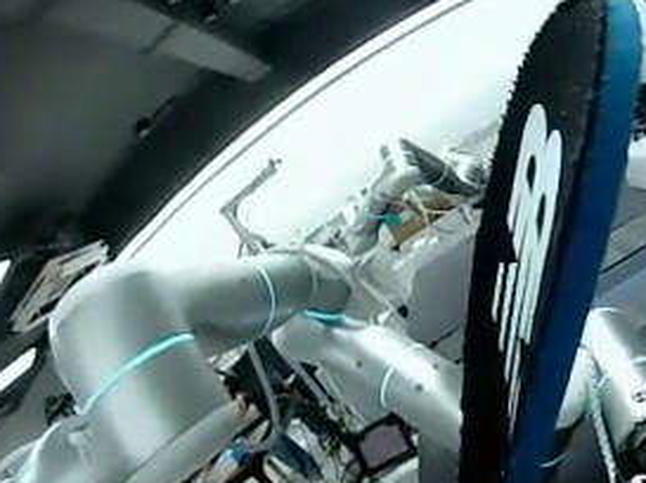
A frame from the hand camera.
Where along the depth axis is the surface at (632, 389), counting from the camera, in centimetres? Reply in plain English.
The distance from the camera to the surface at (632, 389) is 41.9 cm.

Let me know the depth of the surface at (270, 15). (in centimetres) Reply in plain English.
The depth of the surface at (270, 15) is 456.3 cm.

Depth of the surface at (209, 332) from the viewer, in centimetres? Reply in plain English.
From where the picture was taken, the surface at (209, 332) is about 47.7 cm away.

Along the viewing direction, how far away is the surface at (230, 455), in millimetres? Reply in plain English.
From where the picture was taken, the surface at (230, 455) is about 1832 mm away.

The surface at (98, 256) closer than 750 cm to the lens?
yes

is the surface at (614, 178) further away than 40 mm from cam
yes

